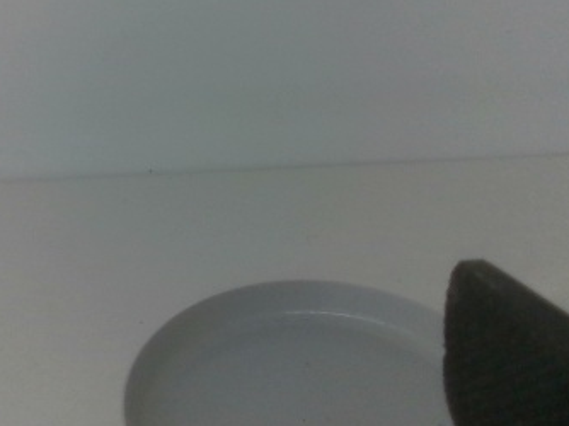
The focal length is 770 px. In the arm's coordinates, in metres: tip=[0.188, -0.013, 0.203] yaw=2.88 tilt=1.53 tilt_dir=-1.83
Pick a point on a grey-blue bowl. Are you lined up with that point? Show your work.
Grey-blue bowl: at (297, 363)
Going straight down, the gripper lands: below the picture
Error right in the picture ≈ 0.055 m
Error up in the picture ≈ 0.239 m
Picture right, in the arm's axes = (cos(yaw), sin(yaw)) = (cos(2.88), sin(2.88)) = (-0.966, 0.259)
Picture up, in the arm's axes = (-sin(yaw), cos(yaw)) = (-0.259, -0.966)
Move = error right * picture right + error up * picture up = 0.055 * (-0.966, 0.259) + 0.239 * (-0.259, -0.966) = (-0.115, -0.217) m
Goal = tip + move = (0.188, -0.013) + (-0.115, -0.217) = (0.073, -0.230) m
Length of the move = sqrt((-0.115)^2 + (-0.217)^2) = 0.246 m
Lined up (within 0.02 m)? 0.246 >= 0.02, so no
